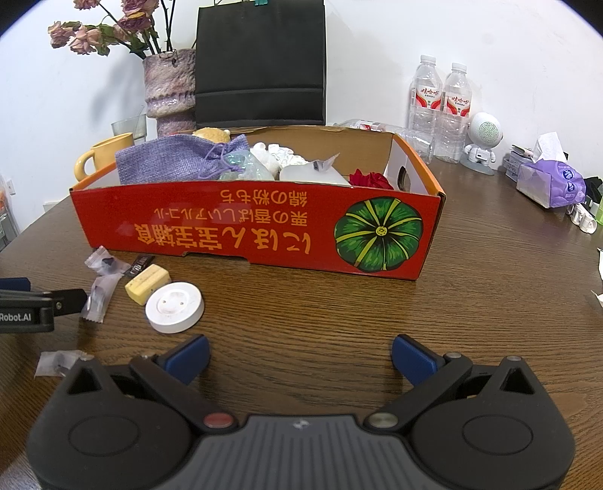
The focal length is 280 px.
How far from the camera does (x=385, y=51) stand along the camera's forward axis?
43.0 centimetres

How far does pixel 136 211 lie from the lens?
7.77 inches

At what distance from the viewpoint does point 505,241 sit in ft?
0.84

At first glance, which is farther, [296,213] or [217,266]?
[217,266]

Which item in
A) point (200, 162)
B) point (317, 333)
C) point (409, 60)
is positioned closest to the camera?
point (317, 333)

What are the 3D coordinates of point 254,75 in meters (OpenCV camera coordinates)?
(-0.087, -0.358, 0.415)

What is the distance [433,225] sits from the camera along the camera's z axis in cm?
16.8

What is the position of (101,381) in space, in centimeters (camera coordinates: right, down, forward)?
(-5.6, 3.1, 6.0)

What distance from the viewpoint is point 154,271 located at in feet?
0.63

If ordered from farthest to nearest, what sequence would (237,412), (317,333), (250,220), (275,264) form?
(275,264), (250,220), (317,333), (237,412)

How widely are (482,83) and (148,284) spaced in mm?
703

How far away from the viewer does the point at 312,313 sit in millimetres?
178

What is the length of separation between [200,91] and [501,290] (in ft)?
1.87

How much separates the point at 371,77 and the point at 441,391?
0.61 metres

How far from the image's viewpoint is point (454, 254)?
9.14 inches

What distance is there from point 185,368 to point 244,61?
52.1 cm

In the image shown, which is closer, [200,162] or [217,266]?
[217,266]

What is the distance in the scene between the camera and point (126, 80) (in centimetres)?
51.9

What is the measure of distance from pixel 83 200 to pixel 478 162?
675mm

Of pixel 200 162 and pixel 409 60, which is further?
pixel 409 60

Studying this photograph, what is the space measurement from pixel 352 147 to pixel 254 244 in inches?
9.15

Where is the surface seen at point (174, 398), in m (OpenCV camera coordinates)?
(-0.033, 0.033, 0.062)

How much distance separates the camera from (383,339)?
160 millimetres
